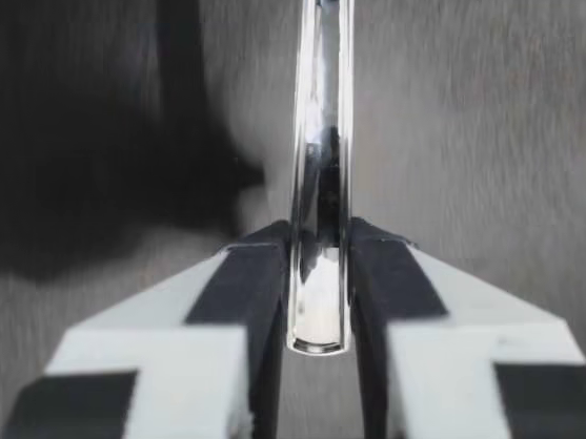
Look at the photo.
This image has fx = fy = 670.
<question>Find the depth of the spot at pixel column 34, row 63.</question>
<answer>16.1 cm</answer>
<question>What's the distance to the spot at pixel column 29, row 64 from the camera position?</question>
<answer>16.1 cm</answer>
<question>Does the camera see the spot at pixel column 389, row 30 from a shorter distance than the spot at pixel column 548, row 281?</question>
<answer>yes</answer>
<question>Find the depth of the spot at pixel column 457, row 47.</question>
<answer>19.4 cm</answer>
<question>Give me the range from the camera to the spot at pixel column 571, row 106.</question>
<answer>21.3 cm</answer>
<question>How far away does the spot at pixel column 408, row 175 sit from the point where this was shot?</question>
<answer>20.2 cm</answer>
